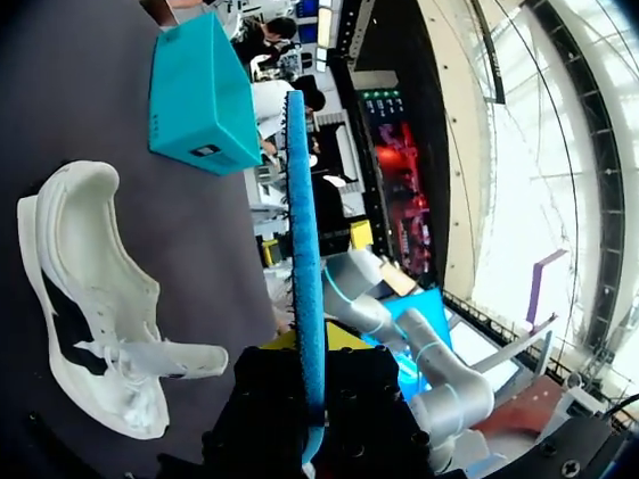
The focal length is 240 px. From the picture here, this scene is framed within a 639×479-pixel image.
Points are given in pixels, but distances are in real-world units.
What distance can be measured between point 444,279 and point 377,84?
6164mm

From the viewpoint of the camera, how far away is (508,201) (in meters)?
3.95

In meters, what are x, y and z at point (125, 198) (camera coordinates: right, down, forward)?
(-0.279, -0.057, 0.261)

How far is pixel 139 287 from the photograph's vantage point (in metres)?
0.16

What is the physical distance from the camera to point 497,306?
4347mm

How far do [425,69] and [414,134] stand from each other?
2.01 m

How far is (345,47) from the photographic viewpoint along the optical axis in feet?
19.88

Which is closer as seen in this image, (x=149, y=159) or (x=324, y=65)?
(x=149, y=159)

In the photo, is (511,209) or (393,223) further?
(393,223)

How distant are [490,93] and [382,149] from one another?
3532 millimetres

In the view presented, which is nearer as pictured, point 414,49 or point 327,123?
point 414,49

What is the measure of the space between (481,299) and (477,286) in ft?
1.21

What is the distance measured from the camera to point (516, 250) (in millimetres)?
3830

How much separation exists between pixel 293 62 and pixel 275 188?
534.6 centimetres

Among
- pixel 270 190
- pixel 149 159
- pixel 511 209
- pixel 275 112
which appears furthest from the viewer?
pixel 511 209

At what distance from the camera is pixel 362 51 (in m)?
5.89

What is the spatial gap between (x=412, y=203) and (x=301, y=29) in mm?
6376

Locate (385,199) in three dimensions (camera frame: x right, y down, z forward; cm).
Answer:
(189.5, -113.5, 667.3)

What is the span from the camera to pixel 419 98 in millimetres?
5317

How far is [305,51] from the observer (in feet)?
20.16

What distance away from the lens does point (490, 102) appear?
3638mm

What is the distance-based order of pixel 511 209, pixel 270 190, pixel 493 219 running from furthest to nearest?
pixel 493 219 → pixel 511 209 → pixel 270 190

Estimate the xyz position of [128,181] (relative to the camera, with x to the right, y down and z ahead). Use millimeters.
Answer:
(-284, -84, 267)
